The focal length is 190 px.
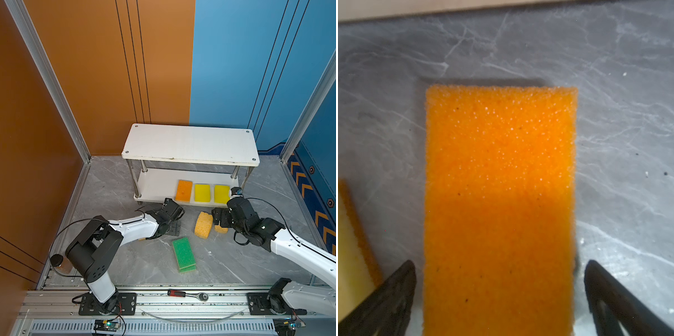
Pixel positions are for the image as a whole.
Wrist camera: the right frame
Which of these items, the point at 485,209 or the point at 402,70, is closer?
the point at 485,209

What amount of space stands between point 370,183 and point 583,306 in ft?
0.443

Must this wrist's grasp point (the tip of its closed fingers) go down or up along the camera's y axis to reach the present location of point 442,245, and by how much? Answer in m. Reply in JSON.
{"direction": "up", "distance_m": 0.017}

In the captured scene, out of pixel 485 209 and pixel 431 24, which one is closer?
pixel 485 209

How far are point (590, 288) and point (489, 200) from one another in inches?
2.48

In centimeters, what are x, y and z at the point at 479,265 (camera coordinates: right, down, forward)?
(-1.2, 4.1, 8.5)

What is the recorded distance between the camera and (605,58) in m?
0.105

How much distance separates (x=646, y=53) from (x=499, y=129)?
0.093 metres

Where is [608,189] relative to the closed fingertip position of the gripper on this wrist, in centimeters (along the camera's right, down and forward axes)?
(6.0, -3.8, 1.0)

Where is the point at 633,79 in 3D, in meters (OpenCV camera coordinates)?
(0.070, -0.046, 0.105)

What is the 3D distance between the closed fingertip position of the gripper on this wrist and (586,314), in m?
0.055

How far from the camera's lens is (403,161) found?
10.5 centimetres

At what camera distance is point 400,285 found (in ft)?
0.261

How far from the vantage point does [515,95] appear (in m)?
0.085

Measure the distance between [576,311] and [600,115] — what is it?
0.101 m

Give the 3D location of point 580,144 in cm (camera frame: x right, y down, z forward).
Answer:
(4.1, -1.2, 10.5)

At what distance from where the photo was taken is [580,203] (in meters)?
0.105

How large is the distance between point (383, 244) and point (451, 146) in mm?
70

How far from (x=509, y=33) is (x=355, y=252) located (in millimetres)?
136

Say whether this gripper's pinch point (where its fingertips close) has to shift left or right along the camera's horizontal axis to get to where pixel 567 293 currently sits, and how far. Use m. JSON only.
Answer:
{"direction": "right", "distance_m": 0.032}

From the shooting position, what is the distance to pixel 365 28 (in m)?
0.105

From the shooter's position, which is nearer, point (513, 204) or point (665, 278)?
point (513, 204)

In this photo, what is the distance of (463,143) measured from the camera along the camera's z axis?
0.275 feet

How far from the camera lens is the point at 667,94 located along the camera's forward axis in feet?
0.344

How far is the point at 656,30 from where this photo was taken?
105 millimetres
